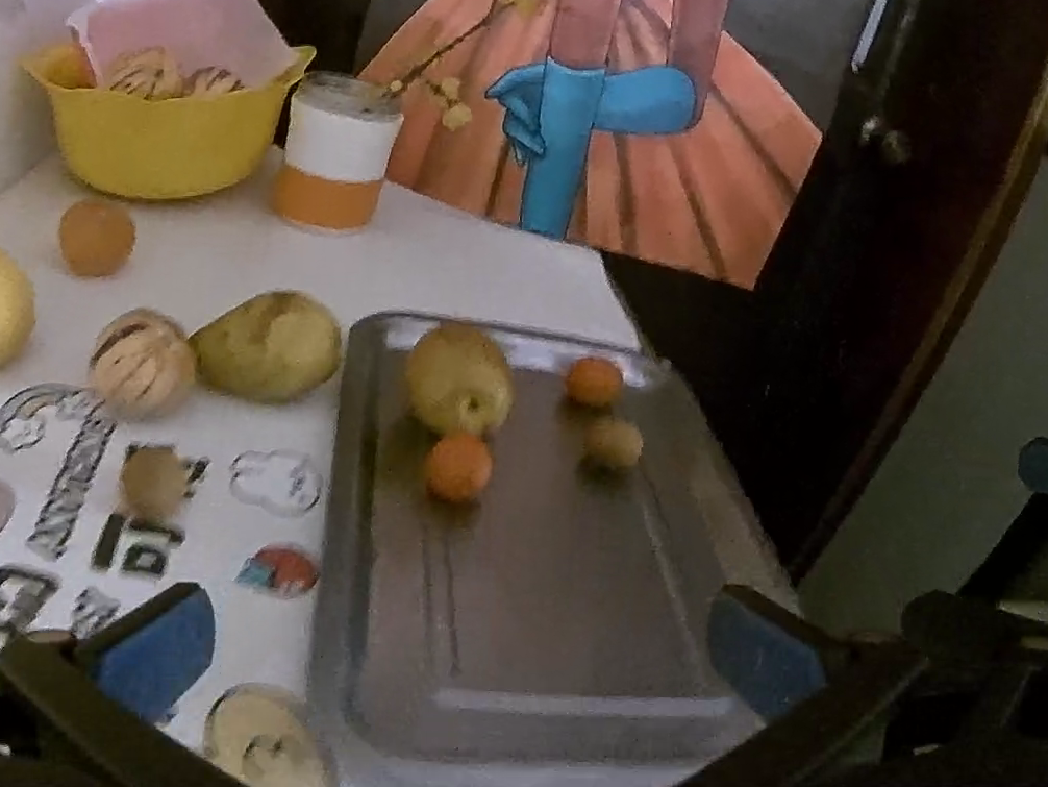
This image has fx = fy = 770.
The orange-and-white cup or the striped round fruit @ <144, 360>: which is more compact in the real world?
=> the striped round fruit
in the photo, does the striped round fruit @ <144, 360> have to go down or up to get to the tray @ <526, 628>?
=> down
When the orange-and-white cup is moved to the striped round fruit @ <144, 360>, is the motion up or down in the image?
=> down
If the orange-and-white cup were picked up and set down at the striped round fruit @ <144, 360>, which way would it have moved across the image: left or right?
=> left
